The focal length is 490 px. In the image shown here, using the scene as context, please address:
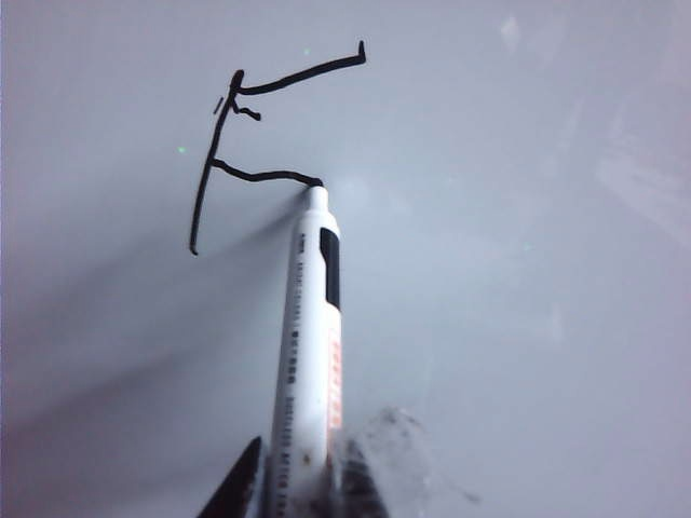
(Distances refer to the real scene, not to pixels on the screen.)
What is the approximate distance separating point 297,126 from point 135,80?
59mm

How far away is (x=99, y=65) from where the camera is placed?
0.171 metres

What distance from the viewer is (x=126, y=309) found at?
0.205m

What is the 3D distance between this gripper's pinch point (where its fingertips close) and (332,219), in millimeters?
73

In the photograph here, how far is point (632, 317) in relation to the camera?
17.0 centimetres

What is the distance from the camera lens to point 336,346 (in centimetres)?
12.1

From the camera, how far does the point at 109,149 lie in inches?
7.17

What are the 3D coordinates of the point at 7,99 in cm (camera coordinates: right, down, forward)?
(-12.8, -5.9, 18.2)

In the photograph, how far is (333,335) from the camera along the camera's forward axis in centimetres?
12.2

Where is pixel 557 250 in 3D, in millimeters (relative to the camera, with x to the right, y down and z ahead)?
(69, -2, 166)

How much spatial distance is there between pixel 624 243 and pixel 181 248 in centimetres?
15.7

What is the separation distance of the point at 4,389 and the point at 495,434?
0.745 feet

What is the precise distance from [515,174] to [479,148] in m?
0.014

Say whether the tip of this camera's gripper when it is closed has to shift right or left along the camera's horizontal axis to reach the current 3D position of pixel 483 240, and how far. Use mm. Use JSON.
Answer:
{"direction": "right", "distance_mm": 54}

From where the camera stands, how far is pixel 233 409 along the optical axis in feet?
0.702

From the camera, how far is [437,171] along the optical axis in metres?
0.163

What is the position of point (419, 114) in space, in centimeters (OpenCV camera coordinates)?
(2.2, -4.6, 15.7)

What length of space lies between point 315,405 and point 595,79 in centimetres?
12.2

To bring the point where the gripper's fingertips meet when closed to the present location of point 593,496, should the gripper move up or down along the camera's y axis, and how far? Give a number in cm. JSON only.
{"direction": "down", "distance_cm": 6.1}

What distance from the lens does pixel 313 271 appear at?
0.434 feet

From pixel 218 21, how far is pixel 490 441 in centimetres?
18.6

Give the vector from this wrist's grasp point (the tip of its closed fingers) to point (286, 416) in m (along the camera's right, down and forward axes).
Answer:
(-0.005, -0.004, 0.008)
